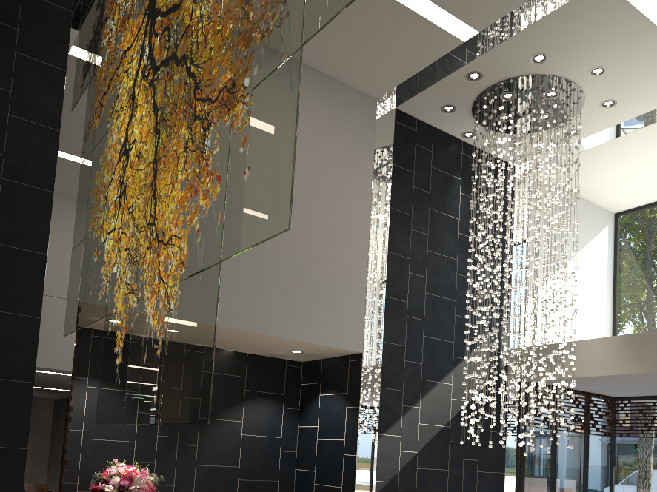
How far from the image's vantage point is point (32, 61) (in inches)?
238

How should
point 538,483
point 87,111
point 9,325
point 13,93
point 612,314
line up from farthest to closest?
point 612,314, point 538,483, point 13,93, point 9,325, point 87,111

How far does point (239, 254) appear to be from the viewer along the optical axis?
22.2 ft

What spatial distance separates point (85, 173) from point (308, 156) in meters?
3.64

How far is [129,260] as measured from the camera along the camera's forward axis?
3.15 meters

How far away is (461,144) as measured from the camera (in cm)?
920

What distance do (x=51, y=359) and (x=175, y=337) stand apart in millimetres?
3504

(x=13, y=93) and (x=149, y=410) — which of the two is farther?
(x=13, y=93)

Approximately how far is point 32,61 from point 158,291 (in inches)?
163

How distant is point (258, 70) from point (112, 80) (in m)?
2.03

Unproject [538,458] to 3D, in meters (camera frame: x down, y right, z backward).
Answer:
(3.04, 3.08, -8.87)

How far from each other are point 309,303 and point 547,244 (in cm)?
271

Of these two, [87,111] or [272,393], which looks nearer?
[87,111]

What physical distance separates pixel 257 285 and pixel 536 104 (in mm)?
4055

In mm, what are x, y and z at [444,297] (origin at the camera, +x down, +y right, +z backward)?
(660, 1519, -8408)

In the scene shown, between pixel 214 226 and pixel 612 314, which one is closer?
pixel 214 226

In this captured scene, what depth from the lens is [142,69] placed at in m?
3.54

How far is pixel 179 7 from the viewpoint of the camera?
319 centimetres

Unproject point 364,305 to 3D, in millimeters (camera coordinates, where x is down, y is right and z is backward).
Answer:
(691, 420, -7586)

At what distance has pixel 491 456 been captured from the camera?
8309 mm

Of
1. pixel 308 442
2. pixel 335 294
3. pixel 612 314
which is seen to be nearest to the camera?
pixel 335 294

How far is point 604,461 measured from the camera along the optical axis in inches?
386

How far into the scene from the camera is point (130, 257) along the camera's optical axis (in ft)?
10.3
